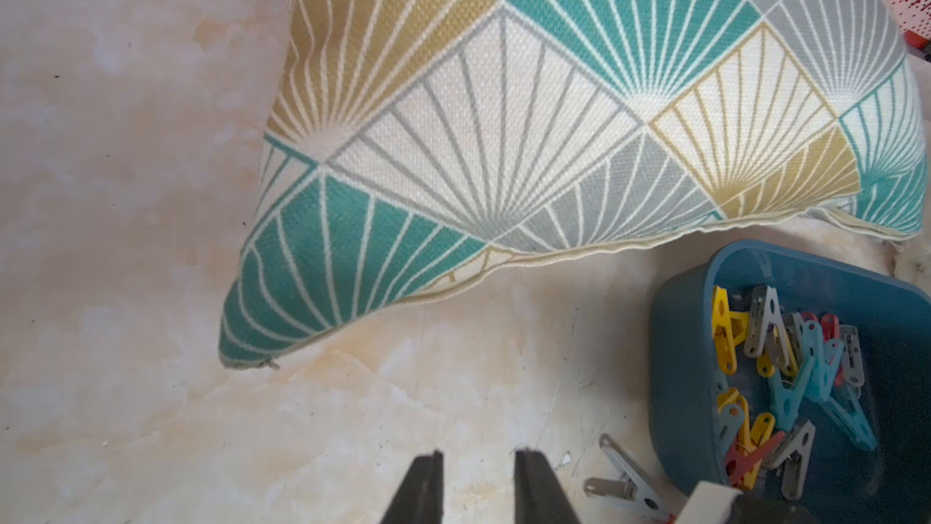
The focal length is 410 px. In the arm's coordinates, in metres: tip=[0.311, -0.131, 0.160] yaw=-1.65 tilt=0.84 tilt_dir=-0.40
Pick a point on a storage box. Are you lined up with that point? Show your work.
Storage box: pixel (678, 382)
Where the gripper would land, going straight down: (385, 423)
Gap right in the image ≈ 0.169 m
Gap up in the image ≈ 0.020 m
Image right, in the arm's axes = (cos(yaw), sin(yaw)) = (cos(-1.65), sin(-1.65)) = (-0.079, -0.997)
Image up, in the arm's axes = (-sin(yaw), cos(yaw)) = (0.997, -0.079)
Move = gap right × image right + gap up × image up = 0.169 × (-0.079, -0.997) + 0.020 × (0.997, -0.079) = (0.007, -0.170) m
Goal = tip + move = (0.311, -0.131) + (0.007, -0.170) = (0.318, -0.301) m
Length of the move = √(0.007² + (-0.170)²) = 0.170 m
Lined up (within 0.02 m)? 0.170 ≥ 0.02, so no
